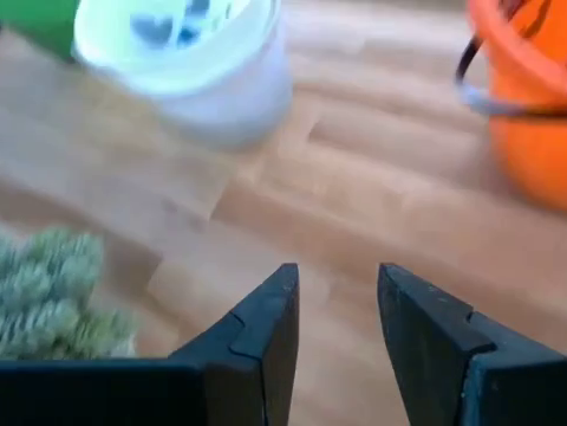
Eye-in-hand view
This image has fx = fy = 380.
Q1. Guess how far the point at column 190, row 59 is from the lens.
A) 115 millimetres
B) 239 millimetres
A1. B

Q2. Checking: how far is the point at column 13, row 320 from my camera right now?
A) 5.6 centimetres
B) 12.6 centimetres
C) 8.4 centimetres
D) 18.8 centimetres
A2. D

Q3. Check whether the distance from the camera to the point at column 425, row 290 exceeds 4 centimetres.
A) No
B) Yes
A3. B

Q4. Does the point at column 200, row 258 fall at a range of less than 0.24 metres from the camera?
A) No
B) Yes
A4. A

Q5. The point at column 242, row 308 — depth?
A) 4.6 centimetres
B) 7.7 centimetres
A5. B

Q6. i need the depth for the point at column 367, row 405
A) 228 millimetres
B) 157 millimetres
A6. A

